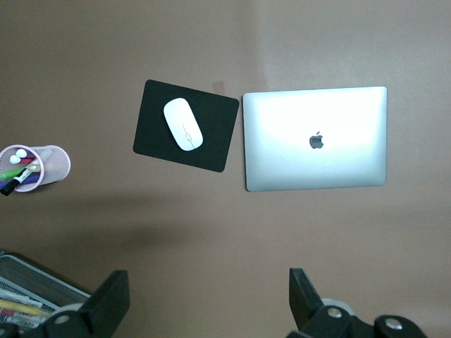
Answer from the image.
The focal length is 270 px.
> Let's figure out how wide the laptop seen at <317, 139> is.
I'd estimate 209 millimeters.
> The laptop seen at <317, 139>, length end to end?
I'd put the laptop seen at <317, 139> at 301 millimeters.
